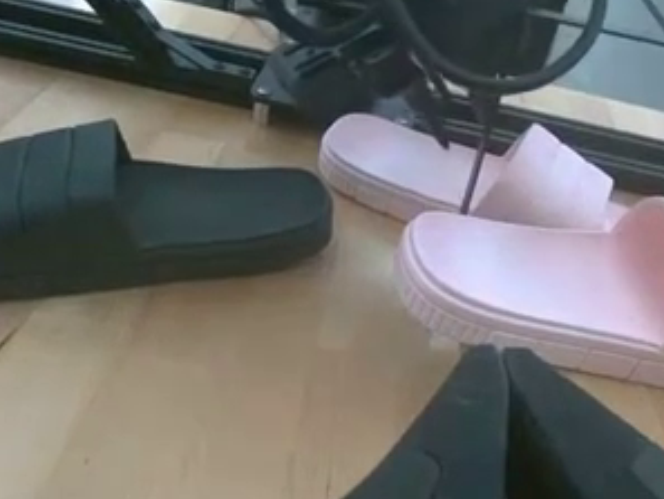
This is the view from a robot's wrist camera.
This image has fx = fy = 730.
The spot at pixel x=10, y=417 or the spot at pixel x=481, y=198, farther from camera?
A) the spot at pixel x=481, y=198
B) the spot at pixel x=10, y=417
A) the spot at pixel x=481, y=198
in the picture how much farther away the spot at pixel x=179, y=448 is than the spot at pixel x=419, y=482
A) 45.0 cm
B) 9.1 cm
C) 26.4 cm
D) 15.5 cm
C) 26.4 cm
Compared with the pink slides at x=649, y=292, is the spot at pixel x=624, y=446 closer to the camera?
A) Yes
B) No
A) Yes
does the spot at pixel x=238, y=343 sit further than 80 cm away from the lens
A) No
B) Yes
A) No
Camera-to-spot at pixel x=376, y=30 range?
A) 27.6 cm
B) 56.1 cm
C) 39.3 cm
D) 19.4 cm
C) 39.3 cm
Quick check: how far is the pink slides at x=649, y=292 from the spot at pixel x=238, y=343?
A) 8.5 cm
B) 13.3 cm
C) 5.4 cm
D) 20.9 cm
D) 20.9 cm
